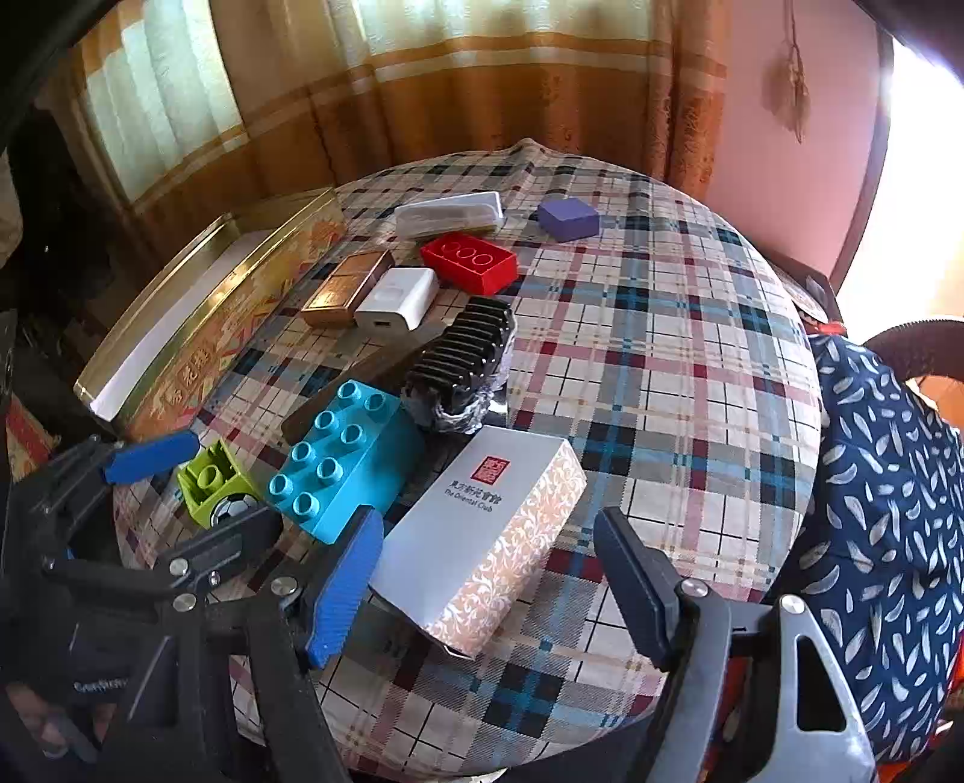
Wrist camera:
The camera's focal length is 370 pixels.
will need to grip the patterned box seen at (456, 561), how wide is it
4.7 cm
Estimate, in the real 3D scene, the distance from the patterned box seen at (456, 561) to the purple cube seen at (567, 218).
24.6 cm
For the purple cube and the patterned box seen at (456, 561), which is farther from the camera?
The purple cube
